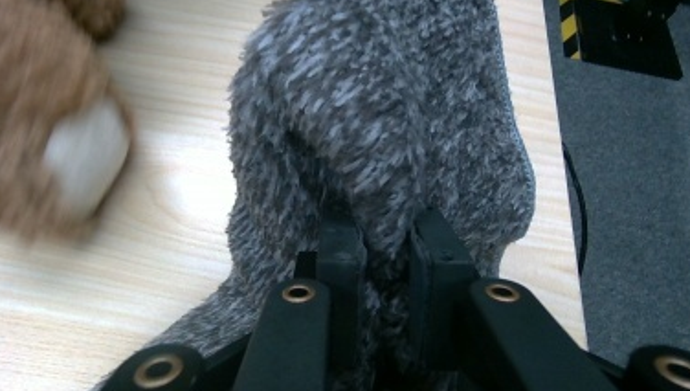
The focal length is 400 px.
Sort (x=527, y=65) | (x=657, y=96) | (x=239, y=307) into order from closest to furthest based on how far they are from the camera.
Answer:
(x=239, y=307), (x=527, y=65), (x=657, y=96)

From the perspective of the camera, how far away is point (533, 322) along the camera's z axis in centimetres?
6.3

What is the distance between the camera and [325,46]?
3.36 inches

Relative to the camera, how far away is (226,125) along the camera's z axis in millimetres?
212

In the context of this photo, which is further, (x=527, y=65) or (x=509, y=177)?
(x=527, y=65)

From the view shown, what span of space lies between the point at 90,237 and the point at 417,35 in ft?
0.54

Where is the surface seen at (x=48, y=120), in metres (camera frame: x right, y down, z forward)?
(-0.118, -0.030, 0.157)

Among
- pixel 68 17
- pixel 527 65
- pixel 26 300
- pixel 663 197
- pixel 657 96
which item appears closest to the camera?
pixel 26 300

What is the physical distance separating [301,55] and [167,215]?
130mm

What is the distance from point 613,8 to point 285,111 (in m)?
1.72

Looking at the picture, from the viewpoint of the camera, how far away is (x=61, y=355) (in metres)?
0.15

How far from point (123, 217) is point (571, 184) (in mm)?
1102

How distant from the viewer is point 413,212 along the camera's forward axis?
0.09 metres

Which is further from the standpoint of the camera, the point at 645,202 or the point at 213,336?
the point at 645,202

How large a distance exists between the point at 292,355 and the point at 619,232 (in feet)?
3.80

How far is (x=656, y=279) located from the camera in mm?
934

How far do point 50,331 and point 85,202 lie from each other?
0.174 ft

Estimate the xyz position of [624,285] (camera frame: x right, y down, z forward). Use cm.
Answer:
(65.1, 20.9, 92.0)

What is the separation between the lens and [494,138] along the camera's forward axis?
11.1cm

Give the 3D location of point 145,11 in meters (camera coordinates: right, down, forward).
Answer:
(-0.124, -0.115, 0.249)

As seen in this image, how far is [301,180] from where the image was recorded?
0.09 metres

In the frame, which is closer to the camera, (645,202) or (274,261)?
(274,261)

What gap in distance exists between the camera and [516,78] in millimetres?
253
